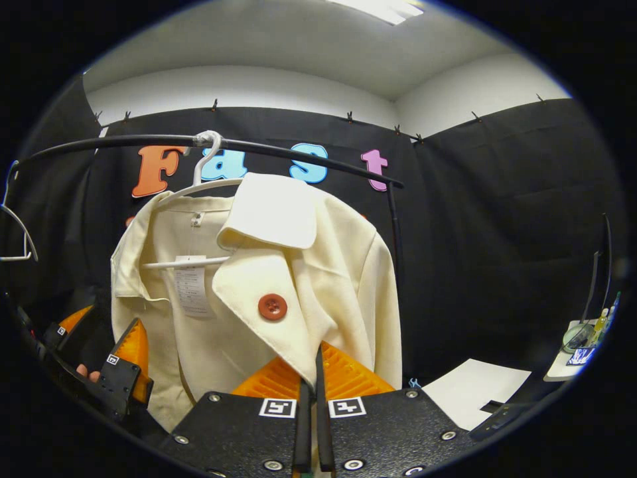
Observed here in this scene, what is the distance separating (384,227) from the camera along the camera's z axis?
3.636ft

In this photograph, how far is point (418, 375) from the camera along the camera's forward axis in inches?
40.67

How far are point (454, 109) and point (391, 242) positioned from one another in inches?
68.52

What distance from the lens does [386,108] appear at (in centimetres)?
213.8

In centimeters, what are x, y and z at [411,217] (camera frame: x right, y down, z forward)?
(56.9, -15.1, 120.5)

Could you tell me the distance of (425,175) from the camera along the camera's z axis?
130.2 centimetres

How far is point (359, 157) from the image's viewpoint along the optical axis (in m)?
1.152

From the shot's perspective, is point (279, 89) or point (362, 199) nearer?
point (362, 199)

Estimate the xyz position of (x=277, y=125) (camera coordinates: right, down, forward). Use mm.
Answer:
(-221, -726, 1029)

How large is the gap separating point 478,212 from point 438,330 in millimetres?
820

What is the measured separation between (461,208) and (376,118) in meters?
1.697

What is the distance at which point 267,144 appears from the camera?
97.9 cm

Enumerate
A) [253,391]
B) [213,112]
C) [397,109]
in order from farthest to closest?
[397,109] > [213,112] > [253,391]

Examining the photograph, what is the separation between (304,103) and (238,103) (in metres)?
0.648

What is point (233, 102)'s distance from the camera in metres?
1.366

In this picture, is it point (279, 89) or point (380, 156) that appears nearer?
point (380, 156)

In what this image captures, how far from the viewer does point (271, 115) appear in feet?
3.393

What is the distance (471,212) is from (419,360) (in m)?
1.094

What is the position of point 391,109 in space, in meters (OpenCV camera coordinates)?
(0.975, -1.904, 2.173)

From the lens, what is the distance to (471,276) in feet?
3.075

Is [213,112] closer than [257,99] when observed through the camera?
Yes

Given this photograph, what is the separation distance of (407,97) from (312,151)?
213.5cm

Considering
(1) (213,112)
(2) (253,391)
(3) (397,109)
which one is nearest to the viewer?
(2) (253,391)
